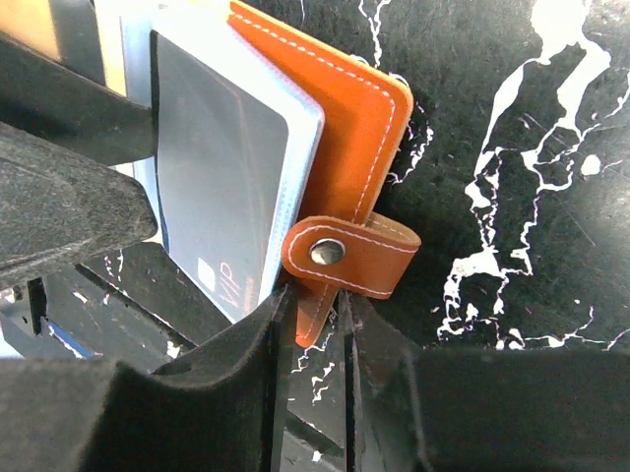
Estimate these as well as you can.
How deep is the card holder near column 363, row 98 relative to the fingertips, in the gripper's pointing direction in inches?

around 0.3 inches

left shift needed to align gripper with the card holder? (Y/N)

N

